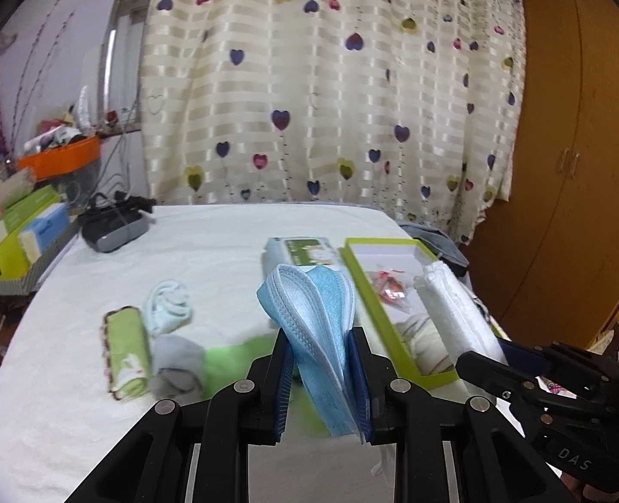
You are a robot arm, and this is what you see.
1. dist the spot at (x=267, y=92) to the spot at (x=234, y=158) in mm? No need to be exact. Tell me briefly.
It's about 220 mm.
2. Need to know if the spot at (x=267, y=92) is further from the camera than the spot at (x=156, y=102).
yes
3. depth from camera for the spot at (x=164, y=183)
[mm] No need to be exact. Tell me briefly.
It's roughly 616 mm from the lens.
